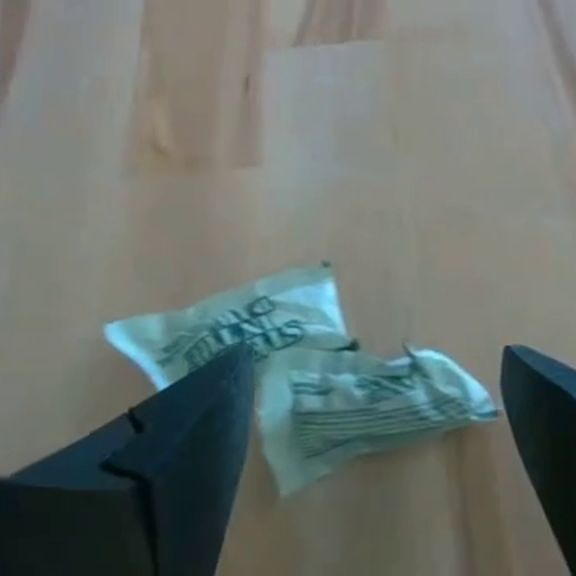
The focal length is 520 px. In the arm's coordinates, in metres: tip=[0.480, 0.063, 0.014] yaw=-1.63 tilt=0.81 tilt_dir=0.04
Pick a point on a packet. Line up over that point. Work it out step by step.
Packet: pixel (277, 312)
Spot straight below the gripper: (391, 390)
Gap right in the picture ≈ -0.027 m
Gap up in the picture ≈ 0.020 m
Picture right, in the arm's axes = (cos(yaw), sin(yaw)) = (cos(-1.63), sin(-1.63)) = (-0.059, -0.998)
Picture up, in the arm's axes = (-sin(yaw), cos(yaw)) = (0.998, -0.059)
Move = gap right × picture right + gap up × picture up = -0.027 × (-0.059, -0.998) + 0.020 × (0.998, -0.059) = (0.022, 0.026) m
Goal = tip + move = (0.480, 0.063) + (0.022, 0.026) = (0.502, 0.089) m
Length of the move = √(0.022² + 0.026²) = 0.034 m
Lined up to begin with (within 0.02 m)? 0.034 ≥ 0.02, so no
